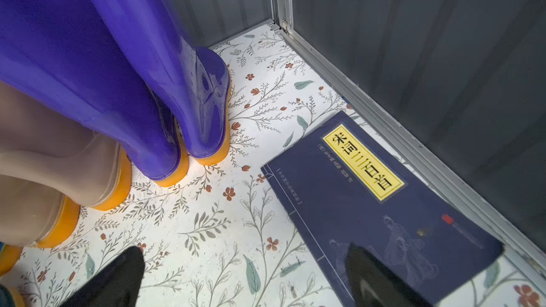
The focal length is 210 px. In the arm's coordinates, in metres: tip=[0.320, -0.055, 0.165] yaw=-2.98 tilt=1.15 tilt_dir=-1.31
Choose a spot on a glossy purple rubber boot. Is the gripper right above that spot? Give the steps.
Glossy purple rubber boot: pixel (32, 33)
Where the gripper would land: (280, 292)
Error right in the image ~ -0.121 m
Error up in the image ~ 0.106 m
Image right, in the arm's axes = (cos(yaw), sin(yaw)) = (cos(-2.98), sin(-2.98)) = (-0.987, -0.161)
Image up, in the arm's axes = (-sin(yaw), cos(yaw)) = (0.161, -0.987)
Move = error right * image right + error up * image up = -0.121 * (-0.987, -0.161) + 0.106 * (0.161, -0.987) = (0.136, -0.085) m
Target = tip + move = (0.320, -0.055) + (0.136, -0.085) = (0.456, -0.140) m
Length of the move = sqrt(0.136**2 + (-0.085)**2) = 0.160 m
Lined up (within 0.02 m)? 0.160 >= 0.02, so no
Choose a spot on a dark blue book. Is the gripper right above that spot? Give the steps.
Dark blue book: pixel (350, 194)
Where the gripper would land: (280, 292)
Error right in the image ~ 0.085 m
Error up in the image ~ 0.080 m
Image right, in the arm's axes = (cos(yaw), sin(yaw)) = (cos(-2.98), sin(-2.98)) = (-0.987, -0.161)
Image up, in the arm's axes = (-sin(yaw), cos(yaw)) = (0.161, -0.987)
Move = error right * image right + error up * image up = 0.085 * (-0.987, -0.161) + 0.080 * (0.161, -0.987) = (-0.071, -0.093) m
Target = tip + move = (0.320, -0.055) + (-0.071, -0.093) = (0.249, -0.148) m
Length of the move = sqrt((-0.071)**2 + (-0.093)**2) = 0.117 m
Lined up (within 0.02 m)? 0.117 >= 0.02, so no
